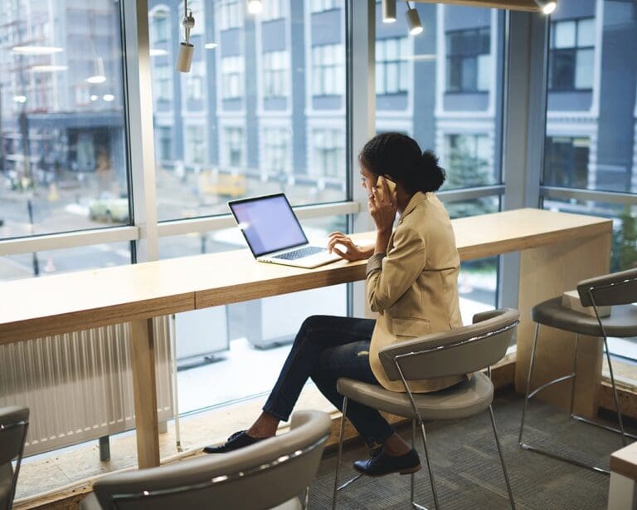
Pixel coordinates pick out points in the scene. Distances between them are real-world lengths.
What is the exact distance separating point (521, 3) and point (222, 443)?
263 centimetres

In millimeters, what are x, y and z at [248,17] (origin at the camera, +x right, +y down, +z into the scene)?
(-336, -1136, 3773)

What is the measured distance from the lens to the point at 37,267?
10.8 feet

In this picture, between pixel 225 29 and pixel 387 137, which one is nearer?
pixel 387 137

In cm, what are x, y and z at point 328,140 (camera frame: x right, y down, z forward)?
(5, -60, 414)

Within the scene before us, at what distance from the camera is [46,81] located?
3.19 m

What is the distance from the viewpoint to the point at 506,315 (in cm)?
239

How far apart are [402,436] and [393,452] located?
852 mm

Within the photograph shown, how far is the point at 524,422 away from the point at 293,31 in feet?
7.29

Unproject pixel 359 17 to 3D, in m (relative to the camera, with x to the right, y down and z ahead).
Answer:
(0.20, -1.18, 3.91)

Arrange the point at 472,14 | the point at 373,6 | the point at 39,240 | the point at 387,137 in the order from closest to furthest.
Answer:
the point at 387,137
the point at 39,240
the point at 373,6
the point at 472,14

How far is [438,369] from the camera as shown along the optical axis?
7.43ft

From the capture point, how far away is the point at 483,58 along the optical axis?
4730 mm

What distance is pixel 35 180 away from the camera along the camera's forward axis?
323cm

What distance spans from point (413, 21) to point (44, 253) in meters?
1.91

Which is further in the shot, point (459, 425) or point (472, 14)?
point (472, 14)

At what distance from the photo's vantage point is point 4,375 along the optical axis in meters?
2.79

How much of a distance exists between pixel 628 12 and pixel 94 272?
121 inches

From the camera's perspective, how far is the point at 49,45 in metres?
3.19

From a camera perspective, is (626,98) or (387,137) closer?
(387,137)

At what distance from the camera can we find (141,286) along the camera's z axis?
2.54 m

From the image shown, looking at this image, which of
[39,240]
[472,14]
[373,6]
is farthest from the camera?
[472,14]

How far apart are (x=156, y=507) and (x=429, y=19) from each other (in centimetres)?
362
